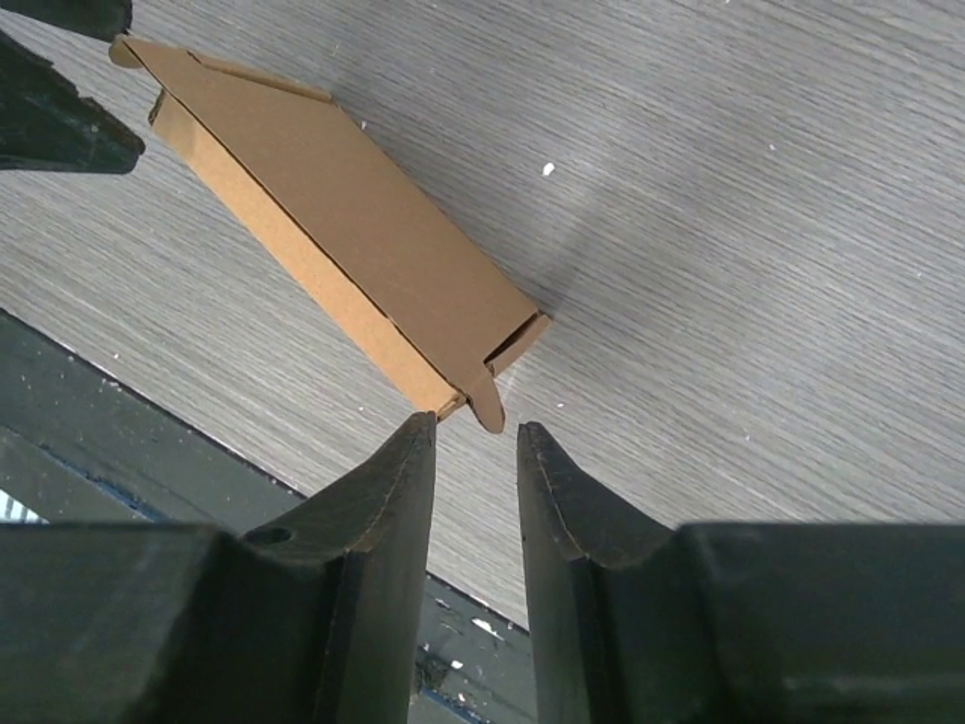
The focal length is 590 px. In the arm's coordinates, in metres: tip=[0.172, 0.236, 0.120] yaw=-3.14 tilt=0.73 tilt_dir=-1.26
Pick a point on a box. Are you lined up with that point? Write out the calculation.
Box: at (427, 305)
Going straight down, the gripper lands at: (484, 421)
Offset right in the image ≈ -0.021 m
Offset up in the image ≈ 0.030 m
Image right, in the arm's axes = (cos(yaw), sin(yaw)) = (cos(-3.14), sin(-3.14)) = (-1.000, -0.002)
Image up, in the arm's axes = (-sin(yaw), cos(yaw)) = (0.002, -1.000)
Move = offset right * image right + offset up * image up = -0.021 * (-1.000, -0.002) + 0.030 * (0.002, -1.000) = (0.021, -0.030) m
Goal = tip + move = (0.172, 0.236) + (0.021, -0.030) = (0.193, 0.206) m
Distance to move = sqrt(0.021^2 + (-0.030)^2) = 0.037 m
Lined up (within 0.02 m)? 0.037 >= 0.02, so no
